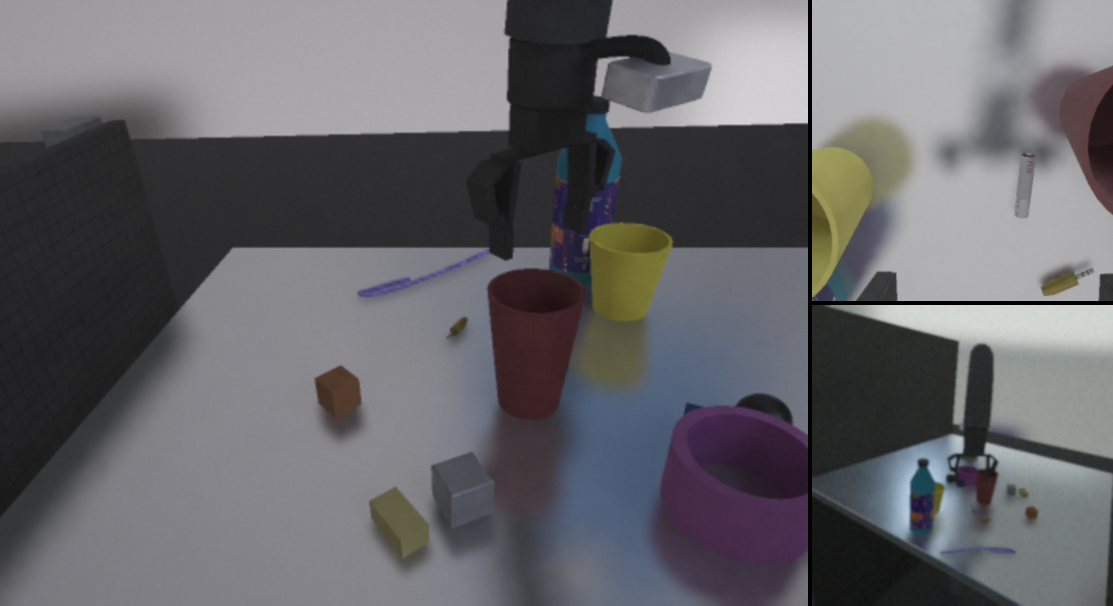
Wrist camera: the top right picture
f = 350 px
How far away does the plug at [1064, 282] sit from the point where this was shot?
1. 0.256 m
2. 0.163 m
1.
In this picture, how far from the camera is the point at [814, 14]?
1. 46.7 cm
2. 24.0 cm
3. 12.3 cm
2.
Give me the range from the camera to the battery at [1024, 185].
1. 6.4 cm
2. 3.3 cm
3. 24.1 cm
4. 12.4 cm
3.
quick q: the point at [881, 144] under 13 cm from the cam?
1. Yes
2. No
2.
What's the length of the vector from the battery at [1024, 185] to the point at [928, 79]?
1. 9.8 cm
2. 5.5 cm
1.
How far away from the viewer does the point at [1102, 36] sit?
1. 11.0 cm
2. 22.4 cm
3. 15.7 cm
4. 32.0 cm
2.
